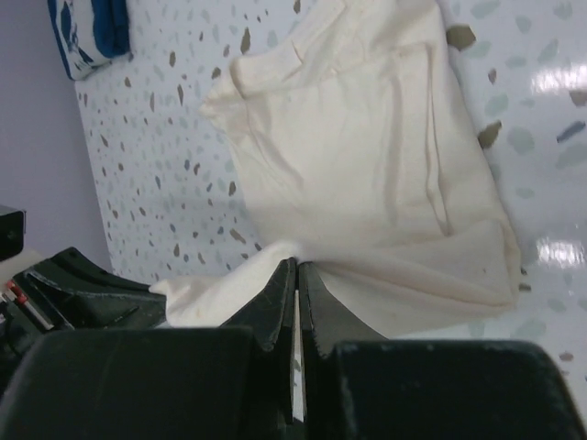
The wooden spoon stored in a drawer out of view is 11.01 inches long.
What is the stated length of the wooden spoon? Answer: 11.01 inches.
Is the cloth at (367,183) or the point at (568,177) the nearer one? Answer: the point at (568,177)
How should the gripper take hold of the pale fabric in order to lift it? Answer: Pinch an edge gently, then lift.
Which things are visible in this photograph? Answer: Pale cloth, patterned surface, black gripper, dark blue item.
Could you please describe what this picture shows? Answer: A pale cloth lies partly folded on a white surface with a spotted pattern, with black gripper parts in the foreground and a dark blue item in the upper left corner.
